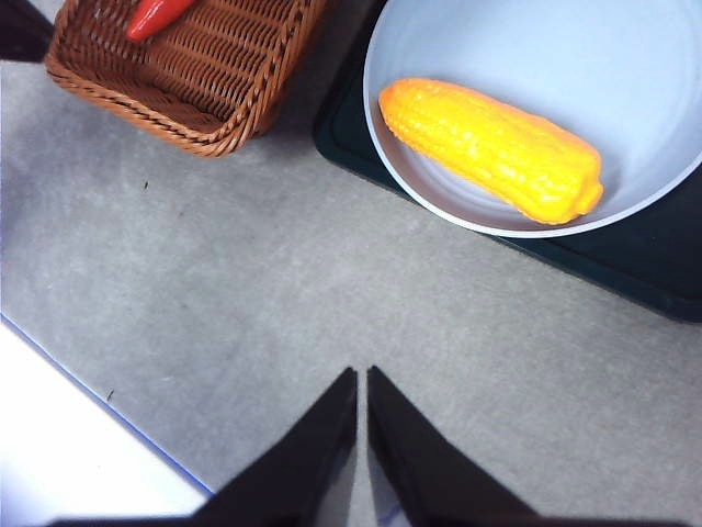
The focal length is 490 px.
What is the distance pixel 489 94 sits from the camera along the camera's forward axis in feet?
1.00

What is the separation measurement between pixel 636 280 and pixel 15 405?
17.50 inches

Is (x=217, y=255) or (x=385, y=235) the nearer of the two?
(x=385, y=235)

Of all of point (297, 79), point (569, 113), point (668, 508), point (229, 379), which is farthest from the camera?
point (297, 79)

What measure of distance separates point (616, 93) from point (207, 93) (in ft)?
0.89

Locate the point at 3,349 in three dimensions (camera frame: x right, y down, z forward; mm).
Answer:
(-288, 71, 401)

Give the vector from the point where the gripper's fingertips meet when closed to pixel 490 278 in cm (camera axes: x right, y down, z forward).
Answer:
(7.6, -2.0, 16.6)

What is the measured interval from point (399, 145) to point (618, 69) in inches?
5.11

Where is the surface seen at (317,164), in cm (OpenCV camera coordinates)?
(-2.9, -6.7, 33.8)

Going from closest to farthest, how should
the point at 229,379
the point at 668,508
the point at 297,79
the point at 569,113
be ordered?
the point at 668,508 < the point at 569,113 < the point at 229,379 < the point at 297,79

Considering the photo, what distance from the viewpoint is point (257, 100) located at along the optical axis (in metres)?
0.29

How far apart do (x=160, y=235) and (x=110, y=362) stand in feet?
0.33

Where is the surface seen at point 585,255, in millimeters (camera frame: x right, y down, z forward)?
(124, -4, 272)

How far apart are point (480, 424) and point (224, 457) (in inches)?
6.57

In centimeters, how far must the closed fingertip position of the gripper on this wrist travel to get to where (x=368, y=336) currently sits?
18.3

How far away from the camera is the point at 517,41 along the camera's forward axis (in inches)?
12.00

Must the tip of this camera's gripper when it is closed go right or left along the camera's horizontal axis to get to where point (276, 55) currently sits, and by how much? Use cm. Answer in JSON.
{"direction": "left", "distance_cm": 4.9}

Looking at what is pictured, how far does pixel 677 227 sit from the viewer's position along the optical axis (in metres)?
0.26

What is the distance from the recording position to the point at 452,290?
29.5 centimetres

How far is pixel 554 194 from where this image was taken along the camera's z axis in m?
0.24

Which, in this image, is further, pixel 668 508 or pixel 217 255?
pixel 217 255

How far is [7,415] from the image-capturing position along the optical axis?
38.8 cm

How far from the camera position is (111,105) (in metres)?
0.32

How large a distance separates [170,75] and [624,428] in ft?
1.25

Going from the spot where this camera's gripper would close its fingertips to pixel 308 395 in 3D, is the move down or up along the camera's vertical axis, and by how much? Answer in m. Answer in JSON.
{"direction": "down", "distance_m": 0.055}

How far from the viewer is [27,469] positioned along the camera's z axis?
0.37 meters

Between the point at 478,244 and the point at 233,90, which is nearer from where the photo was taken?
the point at 478,244
